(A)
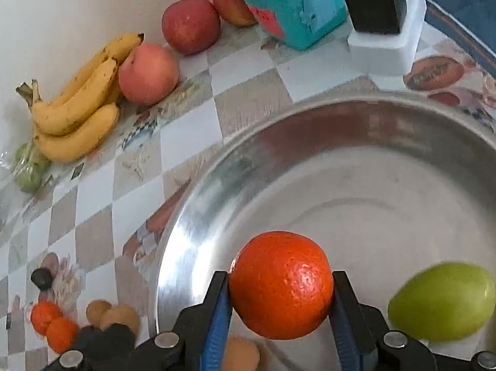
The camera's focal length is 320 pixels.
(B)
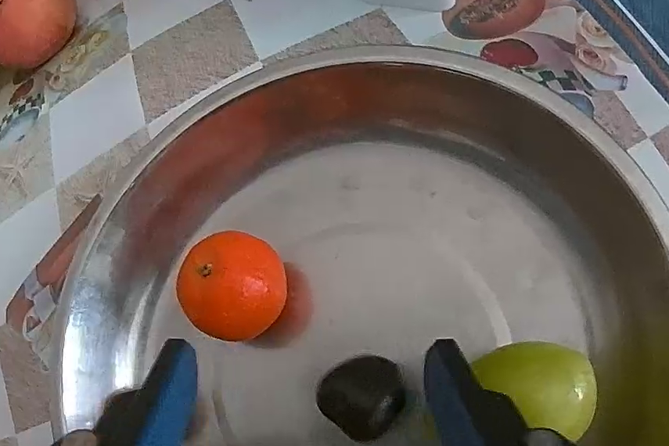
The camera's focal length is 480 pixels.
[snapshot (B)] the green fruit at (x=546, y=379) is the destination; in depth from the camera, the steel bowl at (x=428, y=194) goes closer
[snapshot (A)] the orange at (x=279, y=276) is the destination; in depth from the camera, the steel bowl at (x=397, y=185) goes closer
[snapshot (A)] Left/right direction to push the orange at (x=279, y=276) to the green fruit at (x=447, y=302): right.
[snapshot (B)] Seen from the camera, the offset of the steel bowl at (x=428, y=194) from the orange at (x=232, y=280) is 7 centimeters right, 3 centimeters up and 2 centimeters forward.
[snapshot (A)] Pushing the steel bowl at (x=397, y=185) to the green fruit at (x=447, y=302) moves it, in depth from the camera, closer
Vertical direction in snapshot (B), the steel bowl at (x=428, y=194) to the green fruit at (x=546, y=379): down.
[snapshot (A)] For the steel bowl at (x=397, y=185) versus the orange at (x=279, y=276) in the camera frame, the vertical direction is up.
